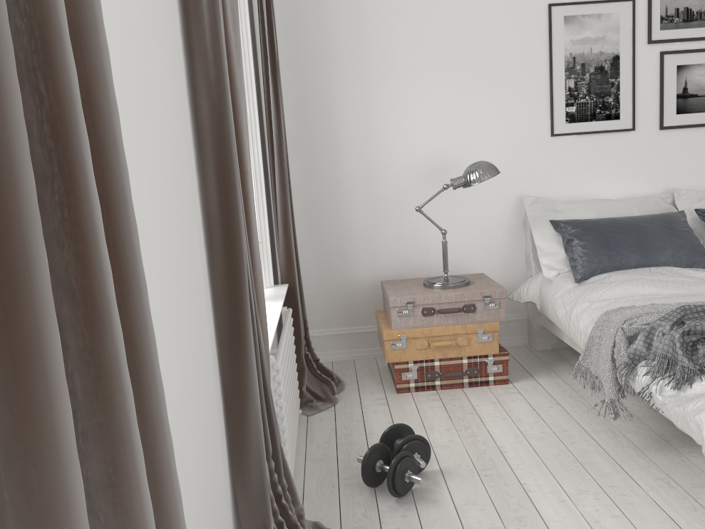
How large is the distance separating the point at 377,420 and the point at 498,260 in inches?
60.0

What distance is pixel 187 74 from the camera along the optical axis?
1.59m

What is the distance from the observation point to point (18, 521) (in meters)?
0.33

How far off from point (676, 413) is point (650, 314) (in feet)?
2.00

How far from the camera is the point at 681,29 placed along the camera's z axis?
13.1ft

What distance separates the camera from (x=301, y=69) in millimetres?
3922

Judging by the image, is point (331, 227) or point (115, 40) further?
point (331, 227)

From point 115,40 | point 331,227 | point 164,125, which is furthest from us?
point 331,227

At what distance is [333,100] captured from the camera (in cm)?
396

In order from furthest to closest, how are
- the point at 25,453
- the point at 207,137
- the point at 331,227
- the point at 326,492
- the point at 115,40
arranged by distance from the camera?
the point at 331,227 > the point at 326,492 > the point at 207,137 > the point at 115,40 > the point at 25,453

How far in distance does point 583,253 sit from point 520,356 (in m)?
0.84

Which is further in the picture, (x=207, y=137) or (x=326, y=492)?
(x=326, y=492)

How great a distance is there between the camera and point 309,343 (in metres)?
3.66

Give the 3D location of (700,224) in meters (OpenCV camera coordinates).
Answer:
(2.13, -0.25, 3.87)

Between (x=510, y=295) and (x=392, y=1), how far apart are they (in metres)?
1.97

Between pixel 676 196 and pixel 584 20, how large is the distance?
126cm

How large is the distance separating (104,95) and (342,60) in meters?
3.65

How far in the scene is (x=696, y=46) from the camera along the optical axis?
4015 mm

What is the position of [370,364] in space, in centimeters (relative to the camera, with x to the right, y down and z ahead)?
(11, 65, 408)

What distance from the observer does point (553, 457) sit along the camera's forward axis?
8.86 ft

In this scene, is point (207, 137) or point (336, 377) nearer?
point (207, 137)

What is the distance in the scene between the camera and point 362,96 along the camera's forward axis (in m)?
3.97

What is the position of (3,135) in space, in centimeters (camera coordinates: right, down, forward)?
(-17, -6, 32)
